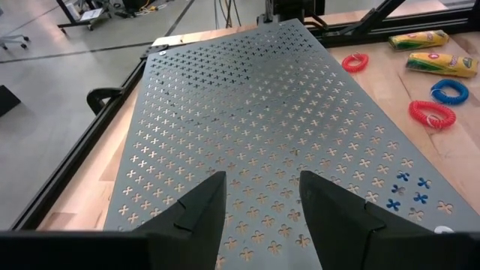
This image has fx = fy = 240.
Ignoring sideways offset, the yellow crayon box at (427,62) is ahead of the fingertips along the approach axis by 325 mm.
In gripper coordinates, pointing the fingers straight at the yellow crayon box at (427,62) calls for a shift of 300 mm to the right and 35 mm up.
